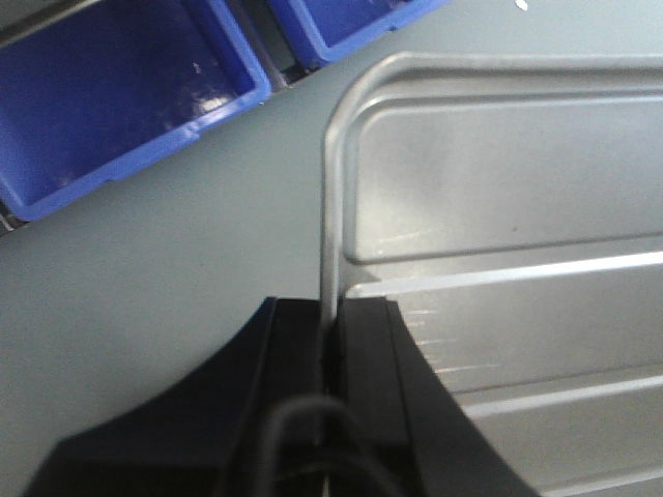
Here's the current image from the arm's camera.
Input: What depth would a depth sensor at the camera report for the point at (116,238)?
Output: about 90.7 centimeters
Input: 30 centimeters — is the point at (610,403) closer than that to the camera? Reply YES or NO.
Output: YES
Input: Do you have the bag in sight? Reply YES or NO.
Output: NO
